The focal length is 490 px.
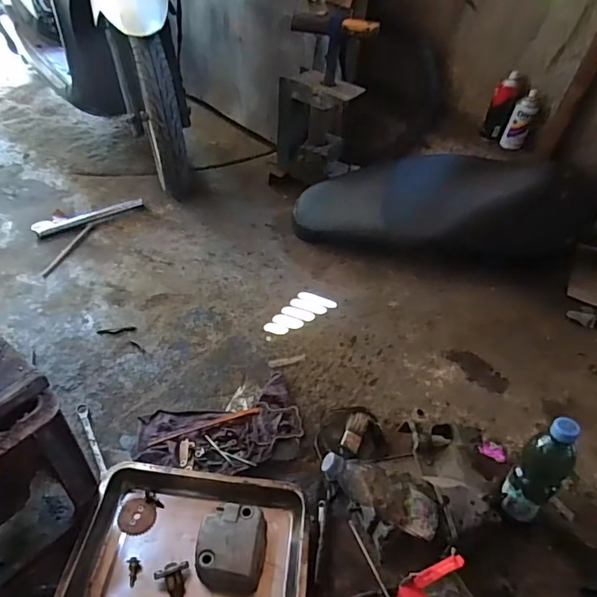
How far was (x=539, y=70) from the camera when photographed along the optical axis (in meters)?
1.445

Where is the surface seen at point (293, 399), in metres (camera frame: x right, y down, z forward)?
(-0.011, 0.209, 0.984)

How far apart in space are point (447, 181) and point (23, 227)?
1213 millimetres

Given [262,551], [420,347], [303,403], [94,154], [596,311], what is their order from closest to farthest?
[262,551], [303,403], [420,347], [596,311], [94,154]

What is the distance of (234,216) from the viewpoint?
1.539 metres

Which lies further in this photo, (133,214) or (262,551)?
(133,214)

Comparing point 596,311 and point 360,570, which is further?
point 596,311

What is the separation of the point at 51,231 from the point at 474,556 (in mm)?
1340

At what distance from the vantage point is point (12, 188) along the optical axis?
61.68 inches

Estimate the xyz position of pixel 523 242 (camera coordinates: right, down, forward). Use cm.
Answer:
(55.5, -13.3, 127.0)

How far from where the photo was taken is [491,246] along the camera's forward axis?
1288mm

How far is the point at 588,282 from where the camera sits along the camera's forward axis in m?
1.321

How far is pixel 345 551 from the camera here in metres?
0.761

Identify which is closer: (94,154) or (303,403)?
(303,403)

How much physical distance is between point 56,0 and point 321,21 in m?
0.769

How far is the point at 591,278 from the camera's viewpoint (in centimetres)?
133.0

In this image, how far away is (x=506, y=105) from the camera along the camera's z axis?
148.1 centimetres

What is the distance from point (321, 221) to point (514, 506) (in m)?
0.912

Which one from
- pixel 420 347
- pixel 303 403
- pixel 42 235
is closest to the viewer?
pixel 303 403

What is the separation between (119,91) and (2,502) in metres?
1.257

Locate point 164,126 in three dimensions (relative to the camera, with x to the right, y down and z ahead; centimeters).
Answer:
(-35.6, -44.9, 129.6)

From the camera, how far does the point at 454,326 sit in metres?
1.169

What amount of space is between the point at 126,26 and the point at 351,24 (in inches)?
22.63
